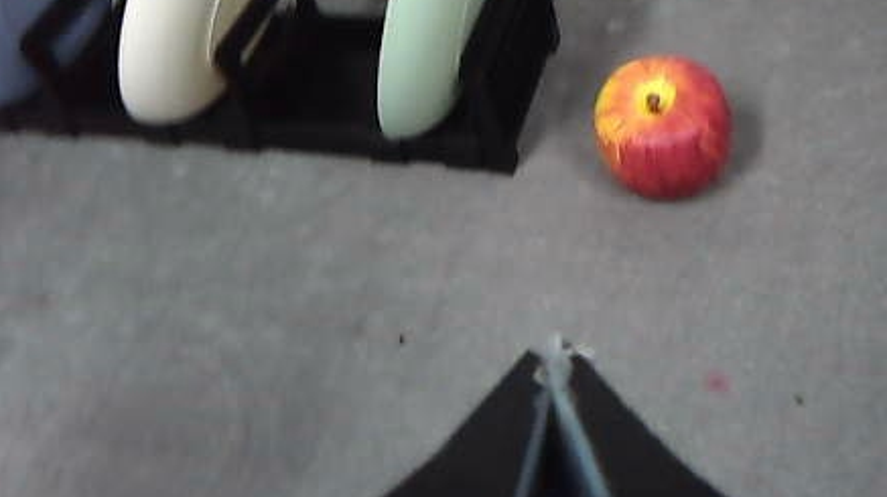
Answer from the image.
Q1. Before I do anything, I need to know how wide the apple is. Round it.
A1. Approx. 7 centimeters.

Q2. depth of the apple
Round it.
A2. Approx. 46 centimeters.

